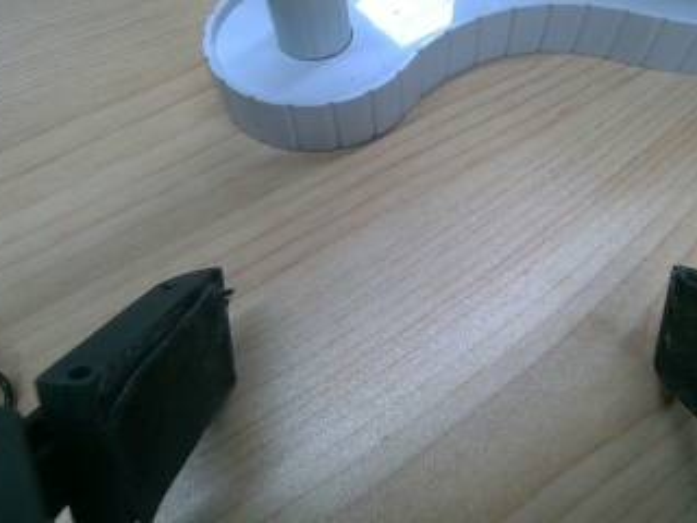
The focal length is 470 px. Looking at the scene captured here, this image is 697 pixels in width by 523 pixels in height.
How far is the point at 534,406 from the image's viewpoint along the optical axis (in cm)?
9.1

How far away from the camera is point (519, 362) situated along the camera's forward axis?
9.5 cm

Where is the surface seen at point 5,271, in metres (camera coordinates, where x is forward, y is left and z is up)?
(0.115, 0.078, -0.002)

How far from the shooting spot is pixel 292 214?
11.6 centimetres

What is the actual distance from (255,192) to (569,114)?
0.285 ft

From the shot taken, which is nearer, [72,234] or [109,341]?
[109,341]

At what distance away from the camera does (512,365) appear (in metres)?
0.095

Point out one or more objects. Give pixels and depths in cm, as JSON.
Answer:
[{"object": "white stand", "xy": [314, 92], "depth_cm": 11.5}]

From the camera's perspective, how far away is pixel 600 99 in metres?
0.126

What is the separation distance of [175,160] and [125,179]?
1.3 centimetres

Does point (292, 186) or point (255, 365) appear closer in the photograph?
point (255, 365)

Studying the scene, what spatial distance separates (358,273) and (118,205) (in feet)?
0.206

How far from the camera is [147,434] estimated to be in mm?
64

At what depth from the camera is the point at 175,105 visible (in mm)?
136

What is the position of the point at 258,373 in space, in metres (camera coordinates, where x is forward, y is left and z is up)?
(0.099, 0.018, -0.023)

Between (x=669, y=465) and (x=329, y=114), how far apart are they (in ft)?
0.340

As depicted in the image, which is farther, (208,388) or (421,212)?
(421,212)

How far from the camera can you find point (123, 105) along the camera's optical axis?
137 millimetres
